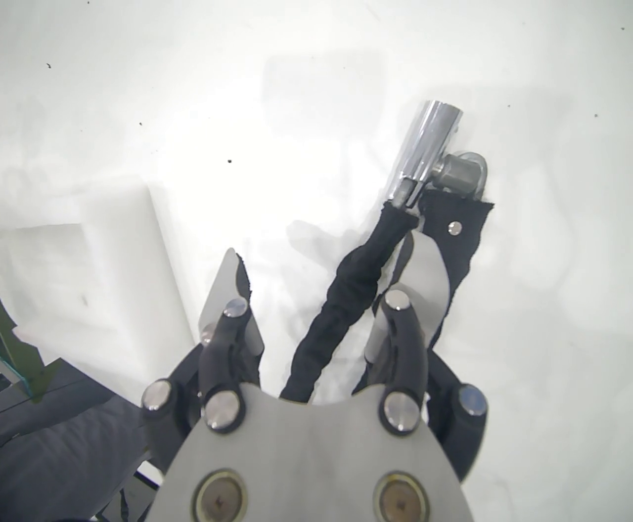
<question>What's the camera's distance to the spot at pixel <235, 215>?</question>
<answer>~16.8 cm.</answer>
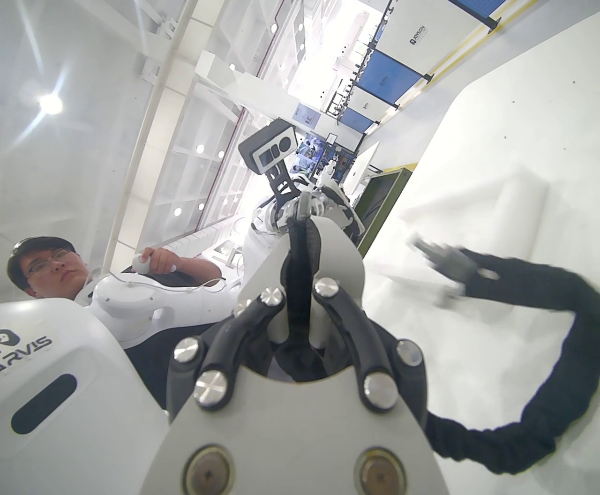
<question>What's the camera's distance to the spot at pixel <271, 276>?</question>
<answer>~9.8 cm.</answer>
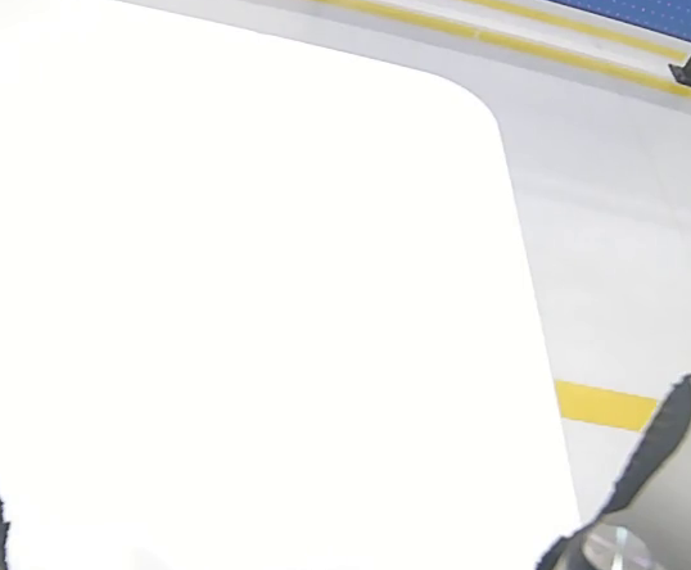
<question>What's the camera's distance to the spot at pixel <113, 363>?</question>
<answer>~24.2 cm.</answer>
